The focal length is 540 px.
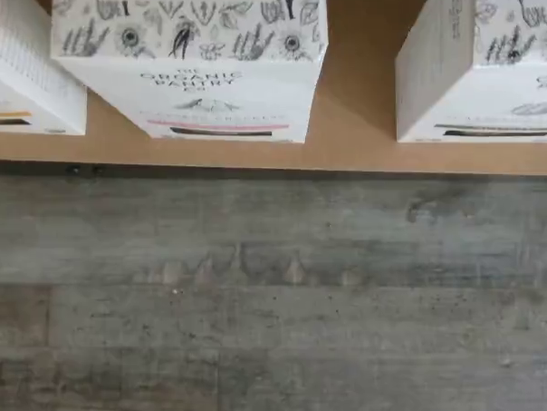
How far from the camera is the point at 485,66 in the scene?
0.788ft

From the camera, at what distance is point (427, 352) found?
0.470 m

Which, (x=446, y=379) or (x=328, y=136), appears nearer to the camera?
(x=328, y=136)

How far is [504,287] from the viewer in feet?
1.560

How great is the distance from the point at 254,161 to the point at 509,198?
0.764 ft

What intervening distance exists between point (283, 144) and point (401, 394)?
0.236 meters

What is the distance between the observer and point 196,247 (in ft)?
1.594

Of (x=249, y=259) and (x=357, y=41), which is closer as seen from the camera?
(x=357, y=41)

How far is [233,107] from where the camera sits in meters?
0.312

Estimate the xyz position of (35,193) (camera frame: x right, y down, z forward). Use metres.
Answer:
(-0.212, -0.010, 0.494)

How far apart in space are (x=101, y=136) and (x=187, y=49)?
0.679ft

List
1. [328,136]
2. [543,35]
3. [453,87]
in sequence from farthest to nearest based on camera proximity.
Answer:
[328,136] → [453,87] → [543,35]

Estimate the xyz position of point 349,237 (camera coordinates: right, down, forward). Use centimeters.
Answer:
(6.7, 2.8, 48.4)

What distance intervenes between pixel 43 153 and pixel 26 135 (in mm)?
17

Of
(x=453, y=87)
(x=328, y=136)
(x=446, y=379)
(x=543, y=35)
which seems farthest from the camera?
(x=446, y=379)

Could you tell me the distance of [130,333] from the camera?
0.478m

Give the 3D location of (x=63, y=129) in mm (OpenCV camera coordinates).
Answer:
(-154, -56, 406)

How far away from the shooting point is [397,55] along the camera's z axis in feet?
1.346

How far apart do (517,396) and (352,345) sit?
5.74 inches

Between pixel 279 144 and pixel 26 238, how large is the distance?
0.246 metres

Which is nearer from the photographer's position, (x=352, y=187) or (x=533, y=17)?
(x=533, y=17)

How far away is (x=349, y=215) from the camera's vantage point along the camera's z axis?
0.486m

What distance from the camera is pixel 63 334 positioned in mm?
480
